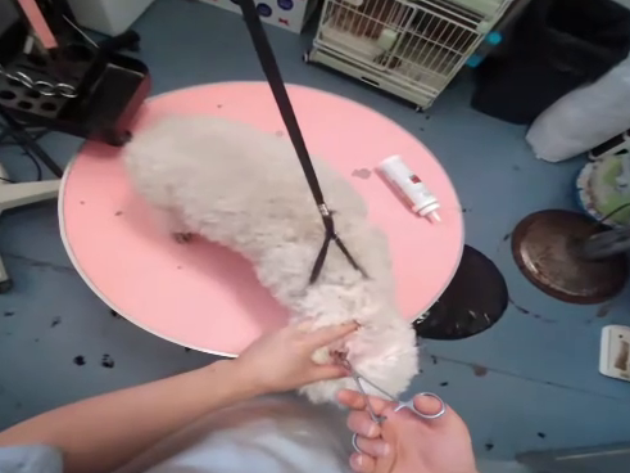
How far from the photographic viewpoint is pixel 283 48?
7.023 ft

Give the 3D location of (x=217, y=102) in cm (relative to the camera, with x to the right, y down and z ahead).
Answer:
(-19.4, -35.0, 85.0)

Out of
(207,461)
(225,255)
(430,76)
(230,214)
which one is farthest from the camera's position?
(430,76)

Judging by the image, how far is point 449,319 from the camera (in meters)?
0.957

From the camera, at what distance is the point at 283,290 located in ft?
1.526

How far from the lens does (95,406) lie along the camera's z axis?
0.313 meters

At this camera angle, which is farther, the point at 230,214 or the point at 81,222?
the point at 81,222

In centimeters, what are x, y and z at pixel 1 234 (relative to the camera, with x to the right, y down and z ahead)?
(-115.7, -0.7, 147.7)

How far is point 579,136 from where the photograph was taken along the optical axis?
1.936 m

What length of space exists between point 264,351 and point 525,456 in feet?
5.564

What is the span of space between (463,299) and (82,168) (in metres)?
0.903

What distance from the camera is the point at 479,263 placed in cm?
106.6

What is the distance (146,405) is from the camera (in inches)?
12.92

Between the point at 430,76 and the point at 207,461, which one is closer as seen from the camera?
the point at 207,461

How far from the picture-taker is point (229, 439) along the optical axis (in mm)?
332

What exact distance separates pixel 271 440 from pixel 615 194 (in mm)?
2255

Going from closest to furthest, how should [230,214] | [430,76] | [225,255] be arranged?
[230,214], [225,255], [430,76]

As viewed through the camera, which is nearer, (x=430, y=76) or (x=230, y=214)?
(x=230, y=214)

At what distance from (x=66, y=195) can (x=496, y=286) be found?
990 mm

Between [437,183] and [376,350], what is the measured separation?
0.529 m

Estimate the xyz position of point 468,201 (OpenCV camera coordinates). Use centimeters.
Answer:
(71.9, -20.6, 193.3)

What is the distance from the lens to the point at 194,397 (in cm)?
34.9

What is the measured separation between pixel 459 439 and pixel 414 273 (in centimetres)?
47.6
